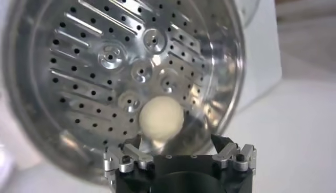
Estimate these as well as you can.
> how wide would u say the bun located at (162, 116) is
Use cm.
7.8 centimeters
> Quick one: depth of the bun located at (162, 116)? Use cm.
27.8 centimeters
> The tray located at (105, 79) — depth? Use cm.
25.2 centimeters
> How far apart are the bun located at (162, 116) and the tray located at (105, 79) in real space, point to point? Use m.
0.102 meters
